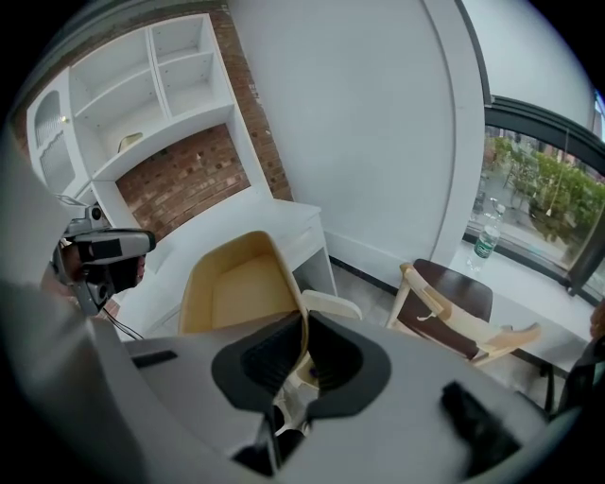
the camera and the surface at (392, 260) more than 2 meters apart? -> nope
